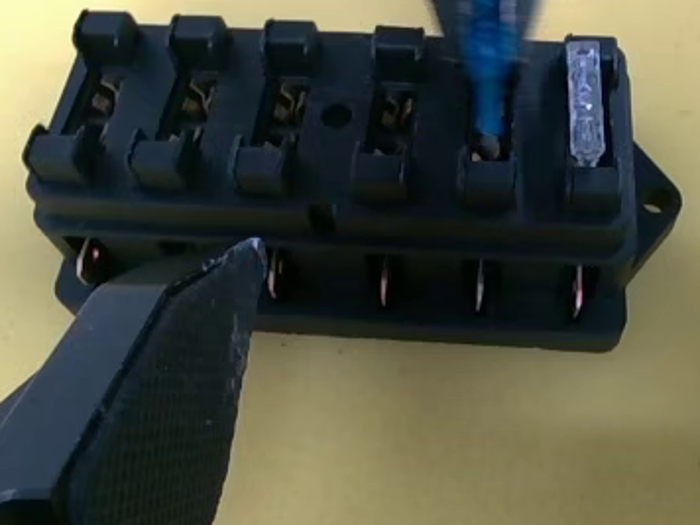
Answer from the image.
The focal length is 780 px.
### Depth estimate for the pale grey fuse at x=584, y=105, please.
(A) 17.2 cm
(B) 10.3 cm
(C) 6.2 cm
(B) 10.3 cm

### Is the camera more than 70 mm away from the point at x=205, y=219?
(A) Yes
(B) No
(A) Yes

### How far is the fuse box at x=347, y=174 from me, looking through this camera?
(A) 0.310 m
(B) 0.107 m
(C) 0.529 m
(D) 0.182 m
(B) 0.107 m

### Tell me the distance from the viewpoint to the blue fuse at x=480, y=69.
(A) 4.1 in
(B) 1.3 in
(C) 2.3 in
(A) 4.1 in

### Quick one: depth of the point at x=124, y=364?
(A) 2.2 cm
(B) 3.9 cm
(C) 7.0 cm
(C) 7.0 cm

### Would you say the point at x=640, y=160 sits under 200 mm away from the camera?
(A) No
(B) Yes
(B) Yes

